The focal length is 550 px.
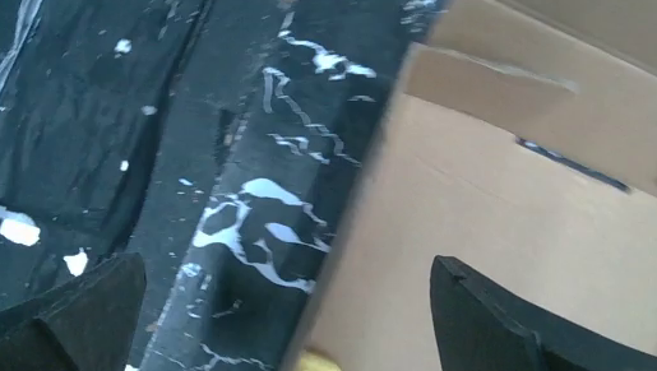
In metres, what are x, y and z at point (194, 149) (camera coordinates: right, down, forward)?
(-0.060, -0.016, 0.245)

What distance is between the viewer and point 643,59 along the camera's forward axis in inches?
7.25

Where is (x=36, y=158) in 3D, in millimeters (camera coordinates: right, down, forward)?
(-127, -12, 236)

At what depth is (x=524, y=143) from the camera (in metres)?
0.258

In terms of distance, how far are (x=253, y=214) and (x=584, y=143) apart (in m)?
0.147

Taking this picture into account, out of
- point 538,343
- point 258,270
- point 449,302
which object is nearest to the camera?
point 538,343

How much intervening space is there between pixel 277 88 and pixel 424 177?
0.077m

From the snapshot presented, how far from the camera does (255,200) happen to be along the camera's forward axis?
0.799ft

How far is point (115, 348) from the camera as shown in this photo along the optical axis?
12.4 cm

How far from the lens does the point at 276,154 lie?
0.805 ft

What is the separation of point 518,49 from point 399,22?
0.227ft

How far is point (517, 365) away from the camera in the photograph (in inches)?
3.48

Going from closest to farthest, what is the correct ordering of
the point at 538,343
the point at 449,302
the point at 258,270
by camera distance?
1. the point at 538,343
2. the point at 449,302
3. the point at 258,270

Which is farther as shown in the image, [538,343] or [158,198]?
[158,198]

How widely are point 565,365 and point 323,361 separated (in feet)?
0.559

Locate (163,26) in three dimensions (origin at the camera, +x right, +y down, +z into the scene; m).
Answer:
(-0.074, -0.071, 0.246)

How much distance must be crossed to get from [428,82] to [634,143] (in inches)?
3.45

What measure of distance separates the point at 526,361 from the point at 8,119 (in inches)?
9.15

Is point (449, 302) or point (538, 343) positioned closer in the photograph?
point (538, 343)

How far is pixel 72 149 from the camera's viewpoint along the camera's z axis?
0.782 ft

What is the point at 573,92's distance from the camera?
21.2 centimetres

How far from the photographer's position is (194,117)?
0.806ft

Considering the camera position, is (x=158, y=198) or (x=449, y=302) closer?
(x=449, y=302)
